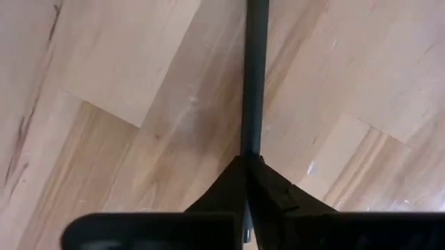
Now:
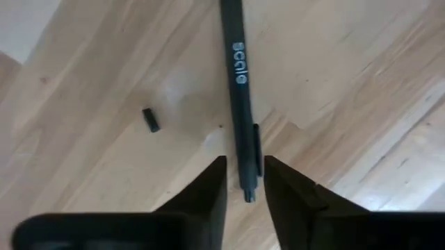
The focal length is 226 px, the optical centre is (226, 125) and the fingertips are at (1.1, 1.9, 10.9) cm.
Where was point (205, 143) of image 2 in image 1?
[309, 170]
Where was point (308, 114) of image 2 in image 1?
[411, 125]
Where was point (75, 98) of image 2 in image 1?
[185, 150]
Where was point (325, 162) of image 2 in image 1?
[435, 172]
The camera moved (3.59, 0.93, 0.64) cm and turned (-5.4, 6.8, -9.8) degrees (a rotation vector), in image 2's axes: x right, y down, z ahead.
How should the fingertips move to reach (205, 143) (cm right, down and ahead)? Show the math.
Same point in image 1: (309, 170)
Lens distortion: small
With the camera's turn undone = (309, 170) rotated by (5.4, -6.8, 9.8) degrees = (272, 158)
Disparity in x = 272 − 205 = 67 px
Pixels from centre = 272 − 226 = 46 px
Depth = (focal length × move right − pixels from centre × move ahead) / disparity = (226 × 3.59 − 46 × 0.64) / 67 = (811.34 − 29.44) / 67 = 781.9 / 67 = 11.7 cm
Right of the camera = (x − centre x) × depth / focal length = (205 − 226) × 11.7 / 226 = -1.1 cm
Down from the camera = (y − centre y) × depth / focal length = (143 − 125) × 11.7 / 226 = 0.9 cm
From the fingertips = (right, down, depth) − fingertips = (-1.1, 0.9, 11.7) − (1.1, 1.9, 10.9) = (-2.2, -1.0, 0.8) cm
Between the fingers? maybe
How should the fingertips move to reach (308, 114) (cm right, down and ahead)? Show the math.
Same point in image 1: (411, 125)
Lens distortion: small
With the camera's turn undone = (411, 125) rotated by (5.4, -6.8, 9.8) degrees = (369, 131)
Disparity in x = 369 − 308 = 61 px
Pixels from centre = 369 − 226 = 143 px
Depth = (focal length × move right − pixels from centre × move ahead) / disparity = (226 × 3.59 − 143 × 0.64) / 61 = (811.34 − 91.52) / 61 = 719.82 / 61 = 11.8 cm
Right of the camera = (x − centre x) × depth / focal length = (308 − 226) × 11.8 / 226 = 4.3 cm
Down from the camera = (y − centre y) × depth / focal length = (114 − 125) × 11.8 / 226 = -0.6 cm
From the fingertips = (right, down, depth) − fingertips = (4.3, -0.6, 11.8) − (1.1, 1.9, 10.9) = (3.2, -2.5, 0.9) cm
Between the fingers? no
